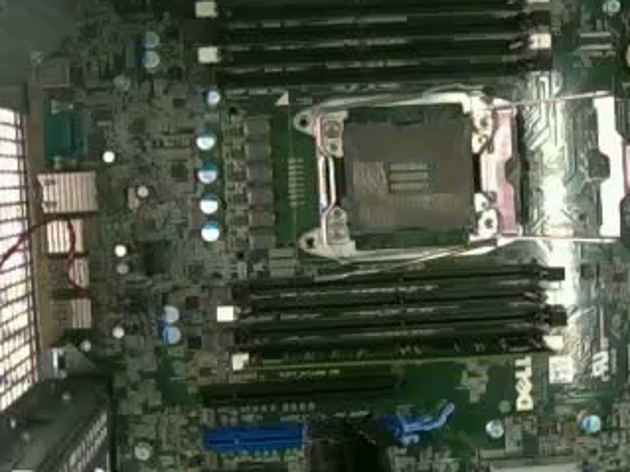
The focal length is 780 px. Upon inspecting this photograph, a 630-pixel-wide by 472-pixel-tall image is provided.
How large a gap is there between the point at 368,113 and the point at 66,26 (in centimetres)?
13.7

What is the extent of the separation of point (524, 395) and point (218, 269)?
15.5 centimetres

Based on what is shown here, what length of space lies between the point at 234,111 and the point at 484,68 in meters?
0.116

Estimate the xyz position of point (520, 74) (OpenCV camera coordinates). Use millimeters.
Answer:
(94, -75, 354)

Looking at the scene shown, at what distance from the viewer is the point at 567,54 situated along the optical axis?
0.357 metres

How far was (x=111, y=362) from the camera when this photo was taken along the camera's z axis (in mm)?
361

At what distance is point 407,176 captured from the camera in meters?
0.358

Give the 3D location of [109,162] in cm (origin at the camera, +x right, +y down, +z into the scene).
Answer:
(-9.3, -3.3, 35.2)

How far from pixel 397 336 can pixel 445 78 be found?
0.398 ft

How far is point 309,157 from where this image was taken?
1.171ft

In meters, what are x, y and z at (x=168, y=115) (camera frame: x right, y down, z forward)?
(-0.067, -0.055, 0.354)

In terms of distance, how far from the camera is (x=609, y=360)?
369 mm

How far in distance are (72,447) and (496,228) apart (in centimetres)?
20.3

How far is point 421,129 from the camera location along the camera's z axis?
1.169 ft

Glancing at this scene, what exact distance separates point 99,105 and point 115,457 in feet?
0.533

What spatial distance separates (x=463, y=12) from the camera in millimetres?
349

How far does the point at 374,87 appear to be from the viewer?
35.5 centimetres

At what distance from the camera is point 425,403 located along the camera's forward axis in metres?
0.367
